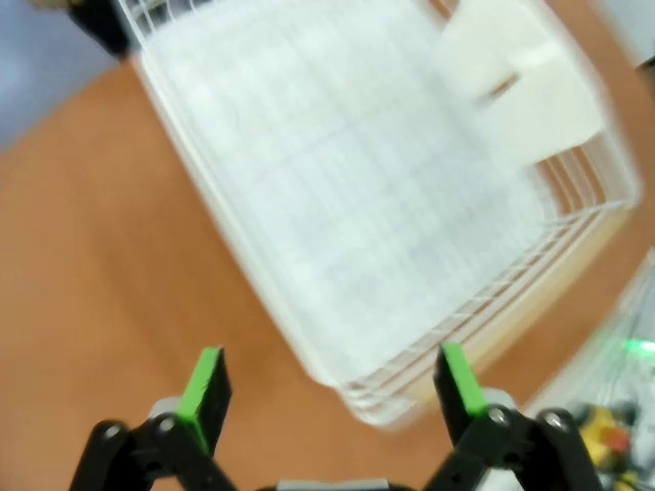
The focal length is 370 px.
From where this photo was taken, how far away is the spot at (217, 367)? 0.129 m.
From where this photo was taken, how far away is the spot at (209, 58)? 0.344 m.
From where this photo was taken, how far away is the spot at (485, 240)? 0.371 m.
From where this photo was taken, how far away is the spot at (122, 192)? 0.320 m.
